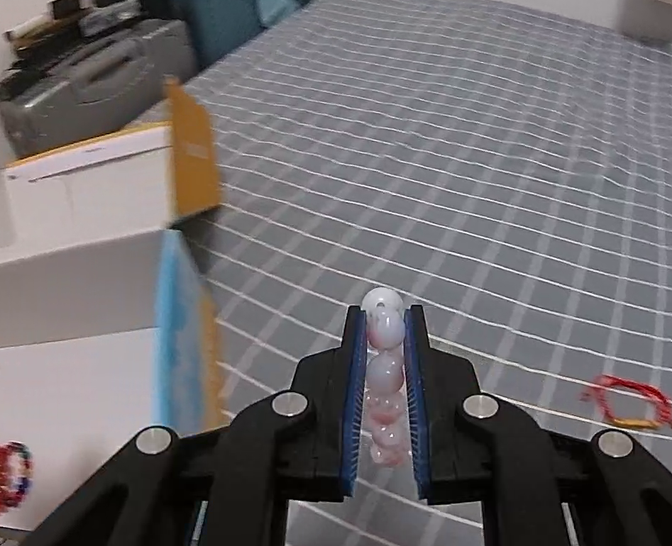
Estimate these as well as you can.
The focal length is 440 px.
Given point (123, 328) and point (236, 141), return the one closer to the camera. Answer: point (123, 328)
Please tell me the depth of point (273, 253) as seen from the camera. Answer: 485 mm
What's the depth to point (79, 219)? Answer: 540 mm
